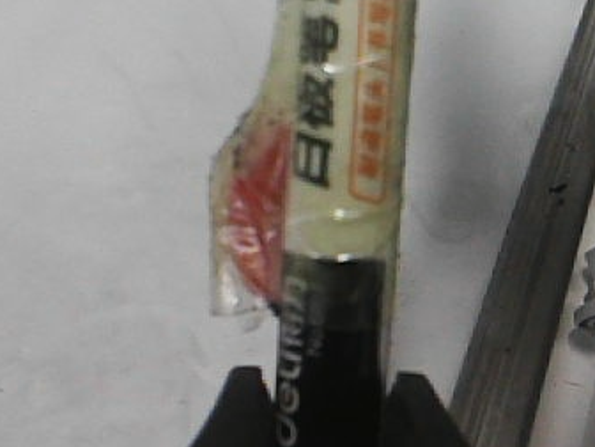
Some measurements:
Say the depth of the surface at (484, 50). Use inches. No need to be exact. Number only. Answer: 11
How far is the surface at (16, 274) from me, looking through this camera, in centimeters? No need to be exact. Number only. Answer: 18
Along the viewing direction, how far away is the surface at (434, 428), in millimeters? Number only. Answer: 97
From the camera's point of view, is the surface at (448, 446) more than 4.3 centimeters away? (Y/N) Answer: Y.
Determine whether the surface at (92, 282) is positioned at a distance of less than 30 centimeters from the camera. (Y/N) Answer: Y.
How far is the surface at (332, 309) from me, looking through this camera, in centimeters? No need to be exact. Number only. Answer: 11
